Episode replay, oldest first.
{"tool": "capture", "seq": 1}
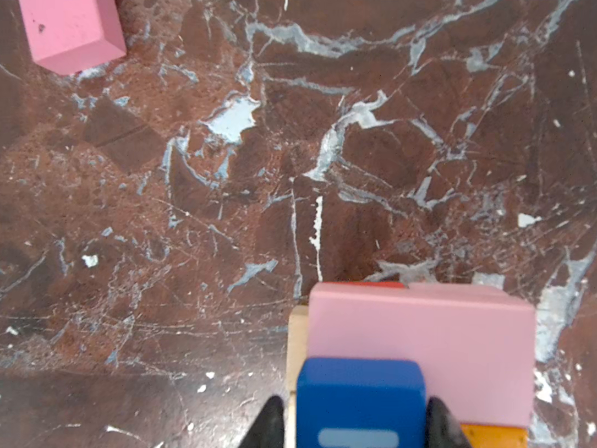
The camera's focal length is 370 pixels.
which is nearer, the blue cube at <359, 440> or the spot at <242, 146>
I'd say the blue cube at <359, 440>.
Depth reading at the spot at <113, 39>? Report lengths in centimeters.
15.1 cm or so.
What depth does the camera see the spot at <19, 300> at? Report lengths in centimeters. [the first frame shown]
Roughly 17.1 cm.
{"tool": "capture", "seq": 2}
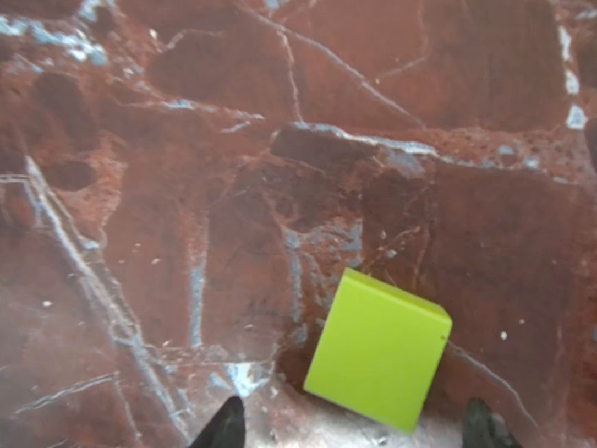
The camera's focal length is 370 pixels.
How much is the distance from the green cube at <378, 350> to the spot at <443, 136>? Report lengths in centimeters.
Roughly 5.9 cm.
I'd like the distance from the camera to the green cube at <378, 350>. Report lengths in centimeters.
Estimated at 9.7 cm.
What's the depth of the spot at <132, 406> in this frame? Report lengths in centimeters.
Approximately 12.7 cm.
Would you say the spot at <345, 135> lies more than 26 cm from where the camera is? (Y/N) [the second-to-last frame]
N.
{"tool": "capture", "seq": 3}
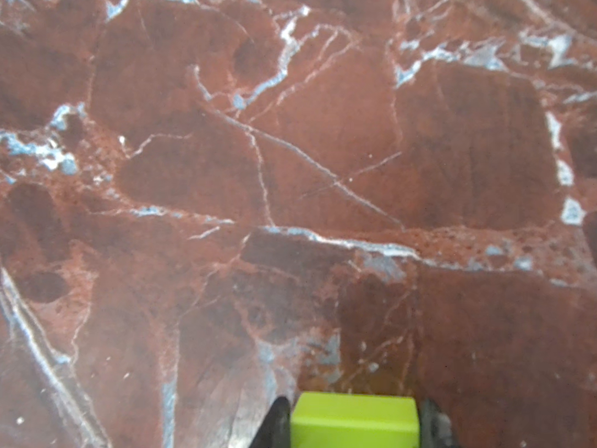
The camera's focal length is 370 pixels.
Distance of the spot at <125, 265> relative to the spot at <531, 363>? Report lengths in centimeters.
About 11.6 cm.
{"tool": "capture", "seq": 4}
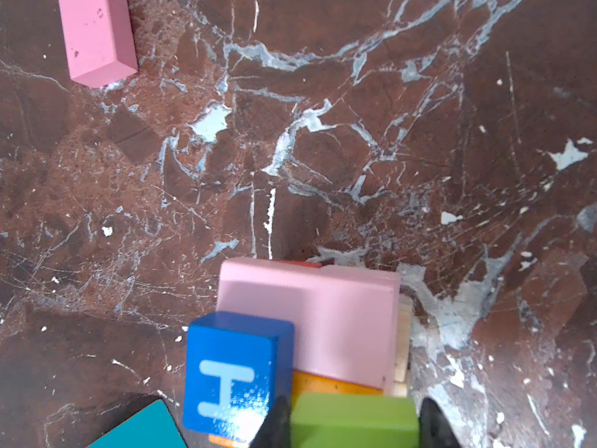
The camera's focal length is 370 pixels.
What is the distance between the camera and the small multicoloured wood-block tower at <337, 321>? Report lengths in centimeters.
11.9 cm, roughly.
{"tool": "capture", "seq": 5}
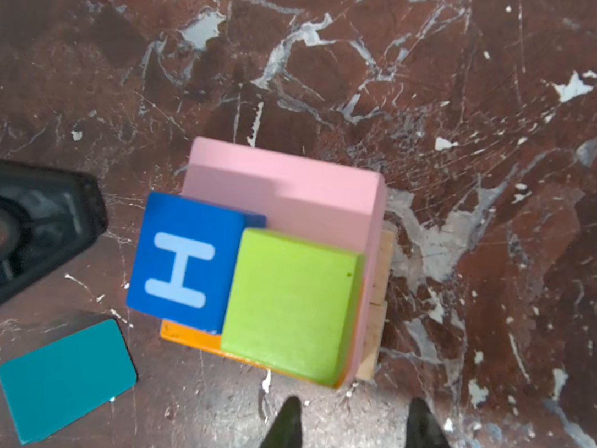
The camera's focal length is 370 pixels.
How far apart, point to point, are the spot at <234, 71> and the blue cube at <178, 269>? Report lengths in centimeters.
approx 9.9 cm
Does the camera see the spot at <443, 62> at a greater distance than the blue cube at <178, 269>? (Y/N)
Y.
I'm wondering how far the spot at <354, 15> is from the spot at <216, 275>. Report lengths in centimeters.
Somewhere around 11.6 cm.
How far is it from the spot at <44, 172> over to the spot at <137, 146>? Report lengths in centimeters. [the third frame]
Approximately 3.2 cm.
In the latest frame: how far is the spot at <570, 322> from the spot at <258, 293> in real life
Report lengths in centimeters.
Straight line: 11.0 cm.
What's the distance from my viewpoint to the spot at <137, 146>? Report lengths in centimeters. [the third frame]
I'd estimate 11.8 cm.
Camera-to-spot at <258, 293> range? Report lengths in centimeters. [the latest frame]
That's 9.6 cm.
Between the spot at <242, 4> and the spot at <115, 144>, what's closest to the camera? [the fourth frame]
The spot at <242, 4> is closest.
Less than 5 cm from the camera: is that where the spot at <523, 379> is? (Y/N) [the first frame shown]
N.
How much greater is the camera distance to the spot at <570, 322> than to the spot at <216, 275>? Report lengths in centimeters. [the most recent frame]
Around 2.1 cm, I think.
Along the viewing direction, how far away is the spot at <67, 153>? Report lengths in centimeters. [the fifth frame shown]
About 19.7 cm.
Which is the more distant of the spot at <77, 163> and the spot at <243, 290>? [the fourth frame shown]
the spot at <77, 163>
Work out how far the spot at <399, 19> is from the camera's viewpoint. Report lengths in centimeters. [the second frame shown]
Maybe 10.3 cm.
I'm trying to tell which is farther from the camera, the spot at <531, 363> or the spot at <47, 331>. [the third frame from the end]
Farther: the spot at <47, 331>
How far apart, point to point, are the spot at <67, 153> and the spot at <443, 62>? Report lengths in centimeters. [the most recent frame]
Somewhere around 18.0 cm.
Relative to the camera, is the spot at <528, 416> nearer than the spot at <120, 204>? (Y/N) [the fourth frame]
Y.
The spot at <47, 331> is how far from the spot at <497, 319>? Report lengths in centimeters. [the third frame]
Just about 13.1 cm.
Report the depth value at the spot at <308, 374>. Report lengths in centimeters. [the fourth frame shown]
12.4 cm, roughly.
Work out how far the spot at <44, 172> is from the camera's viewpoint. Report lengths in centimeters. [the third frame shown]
Maybe 12.6 cm.
